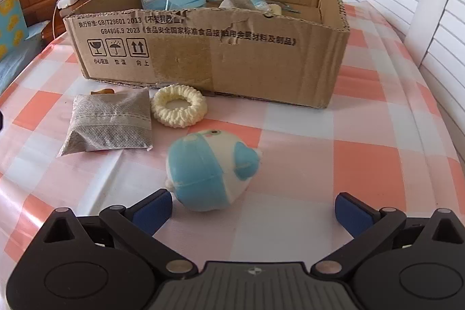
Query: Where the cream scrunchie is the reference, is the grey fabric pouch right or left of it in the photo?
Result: Left.
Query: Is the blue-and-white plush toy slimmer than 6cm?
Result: Yes.
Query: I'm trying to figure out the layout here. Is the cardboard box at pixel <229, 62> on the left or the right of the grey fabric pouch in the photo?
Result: Right.
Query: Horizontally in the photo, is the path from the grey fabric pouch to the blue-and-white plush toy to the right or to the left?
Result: Right.
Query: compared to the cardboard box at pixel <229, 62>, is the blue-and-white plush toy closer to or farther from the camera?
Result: Closer.
